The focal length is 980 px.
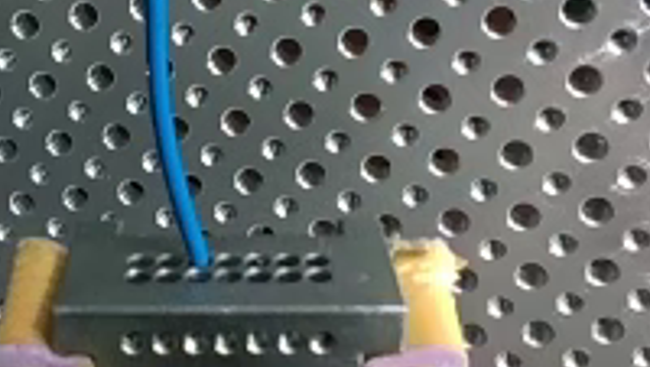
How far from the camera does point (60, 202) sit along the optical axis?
0.318 metres

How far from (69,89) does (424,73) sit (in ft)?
0.359

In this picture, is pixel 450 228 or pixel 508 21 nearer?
pixel 508 21

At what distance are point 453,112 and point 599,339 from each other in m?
0.086

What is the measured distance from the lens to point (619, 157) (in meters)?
0.287

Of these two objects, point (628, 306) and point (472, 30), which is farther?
point (628, 306)

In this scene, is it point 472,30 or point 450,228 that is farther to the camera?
point 450,228

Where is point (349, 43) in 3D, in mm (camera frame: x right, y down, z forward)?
(7, -41, 286)

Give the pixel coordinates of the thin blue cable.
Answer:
(157,47)

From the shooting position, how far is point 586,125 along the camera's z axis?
0.284 m

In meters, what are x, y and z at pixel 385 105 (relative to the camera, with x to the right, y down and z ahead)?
(0.017, -0.023, 0.289)

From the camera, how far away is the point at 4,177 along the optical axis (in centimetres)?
31.7

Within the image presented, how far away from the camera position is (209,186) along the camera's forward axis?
30.8 cm

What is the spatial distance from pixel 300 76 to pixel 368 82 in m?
0.020

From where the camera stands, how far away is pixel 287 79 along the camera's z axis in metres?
0.290

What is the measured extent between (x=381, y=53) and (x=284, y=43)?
29 millimetres

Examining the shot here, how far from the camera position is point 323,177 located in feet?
1.002

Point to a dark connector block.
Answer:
(225,316)

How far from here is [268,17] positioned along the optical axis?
28.2cm
